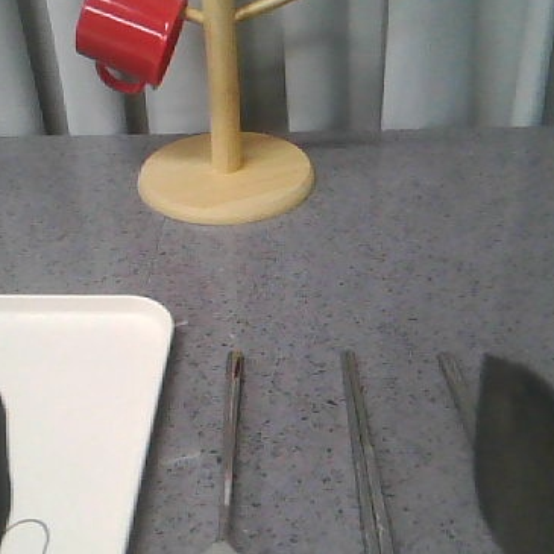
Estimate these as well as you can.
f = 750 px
The thin shiny utensil handle at pixel x=234, y=360 lies roughly 32.8cm from the fingertips.
